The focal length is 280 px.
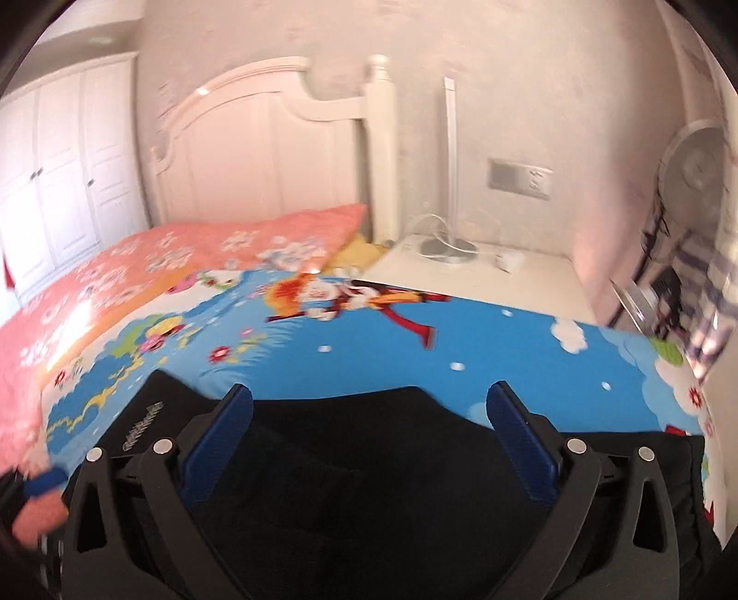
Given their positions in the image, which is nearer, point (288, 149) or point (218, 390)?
point (218, 390)

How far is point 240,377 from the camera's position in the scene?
331mm

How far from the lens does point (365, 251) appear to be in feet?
2.550

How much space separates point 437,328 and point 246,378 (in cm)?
26.8

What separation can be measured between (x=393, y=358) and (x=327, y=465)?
167mm

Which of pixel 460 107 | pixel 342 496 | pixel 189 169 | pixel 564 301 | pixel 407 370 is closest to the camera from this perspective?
pixel 342 496

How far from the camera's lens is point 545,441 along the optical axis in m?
0.065

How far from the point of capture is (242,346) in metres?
0.387

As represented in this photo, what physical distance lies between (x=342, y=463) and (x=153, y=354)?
405 mm

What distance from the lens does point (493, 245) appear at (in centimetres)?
74.8

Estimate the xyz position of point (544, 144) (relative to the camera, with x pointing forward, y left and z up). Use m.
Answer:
(0.560, -0.459, 0.427)

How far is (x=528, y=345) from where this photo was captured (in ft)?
1.137

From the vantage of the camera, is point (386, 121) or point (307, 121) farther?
point (307, 121)

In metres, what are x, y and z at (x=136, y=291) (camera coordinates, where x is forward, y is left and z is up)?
(0.631, 0.688, 0.043)

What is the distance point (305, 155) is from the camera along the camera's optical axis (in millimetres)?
828

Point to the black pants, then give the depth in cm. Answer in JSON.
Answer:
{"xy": [350, 461], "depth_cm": 21.5}

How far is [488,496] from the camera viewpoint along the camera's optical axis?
0.553 feet

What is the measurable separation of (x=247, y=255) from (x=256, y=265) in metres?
0.075
